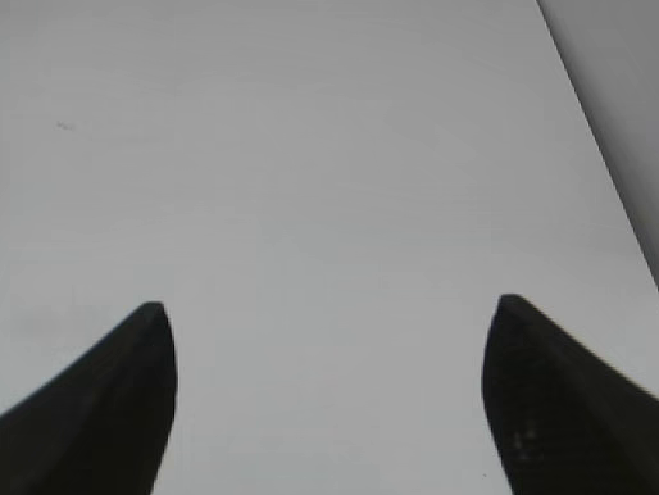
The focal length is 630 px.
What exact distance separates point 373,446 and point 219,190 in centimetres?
19.5

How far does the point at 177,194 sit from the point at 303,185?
85 millimetres

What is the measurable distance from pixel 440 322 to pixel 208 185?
179 mm

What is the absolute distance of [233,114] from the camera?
47.0cm

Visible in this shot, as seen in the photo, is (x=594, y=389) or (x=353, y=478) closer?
(x=594, y=389)

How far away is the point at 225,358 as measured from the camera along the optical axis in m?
0.358

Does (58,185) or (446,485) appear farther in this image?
(58,185)

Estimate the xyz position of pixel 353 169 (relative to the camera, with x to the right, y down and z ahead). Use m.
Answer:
(0.017, -0.056, 0.452)

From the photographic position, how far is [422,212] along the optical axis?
43.8 centimetres

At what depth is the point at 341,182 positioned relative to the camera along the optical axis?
44.4 cm

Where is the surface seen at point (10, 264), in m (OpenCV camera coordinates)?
(-0.186, 0.010, 0.376)

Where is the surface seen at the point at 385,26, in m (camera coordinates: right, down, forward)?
(0.050, -0.198, 0.557)

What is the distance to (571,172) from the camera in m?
0.479

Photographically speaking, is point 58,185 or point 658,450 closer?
point 658,450

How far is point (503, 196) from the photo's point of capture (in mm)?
456

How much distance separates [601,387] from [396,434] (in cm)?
27.0

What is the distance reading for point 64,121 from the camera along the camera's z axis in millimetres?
445

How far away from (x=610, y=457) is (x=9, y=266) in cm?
37.1

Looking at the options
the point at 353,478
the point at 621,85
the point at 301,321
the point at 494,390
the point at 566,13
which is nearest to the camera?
the point at 494,390

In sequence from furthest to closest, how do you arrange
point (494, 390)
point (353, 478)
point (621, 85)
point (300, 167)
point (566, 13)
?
point (566, 13)
point (621, 85)
point (300, 167)
point (353, 478)
point (494, 390)

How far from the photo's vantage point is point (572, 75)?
0.579m

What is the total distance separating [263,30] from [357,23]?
0.279 ft

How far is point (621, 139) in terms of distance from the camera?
1.689 feet
